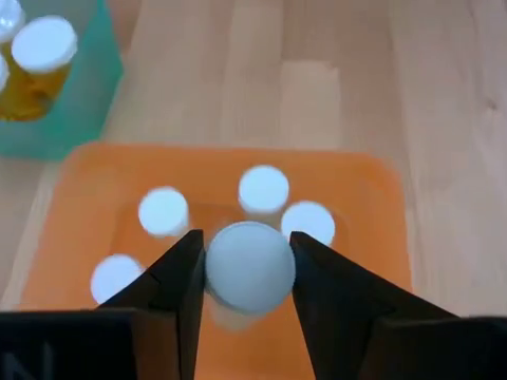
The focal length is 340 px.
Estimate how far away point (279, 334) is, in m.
0.21
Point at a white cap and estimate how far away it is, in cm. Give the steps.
Location: (44, 41)
Edge pixels: (14, 59), (73, 30)
Size in pixels = sqrt((73 - 14)^2 + (59 - 30)^2) = 66 px
Real size: about 4.5 cm
Depth = focal length * real size / size in pixels = 340 * 4.5 / 66 = 23.2 cm
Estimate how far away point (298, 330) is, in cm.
21.2
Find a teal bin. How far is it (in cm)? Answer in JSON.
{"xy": [44, 137], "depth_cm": 23.2}
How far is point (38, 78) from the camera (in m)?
0.24
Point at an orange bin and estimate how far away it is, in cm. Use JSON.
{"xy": [111, 173], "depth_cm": 21.0}
